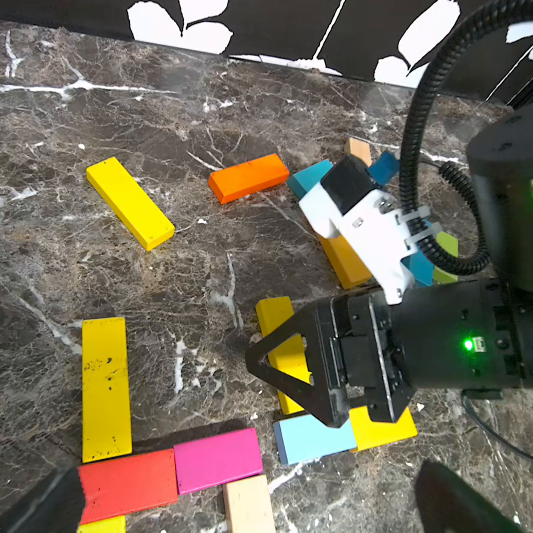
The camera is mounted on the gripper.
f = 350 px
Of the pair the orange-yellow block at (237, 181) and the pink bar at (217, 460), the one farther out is the orange-yellow block.
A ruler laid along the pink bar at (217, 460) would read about 0.058 meters.
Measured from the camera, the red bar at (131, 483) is 0.217 meters away.
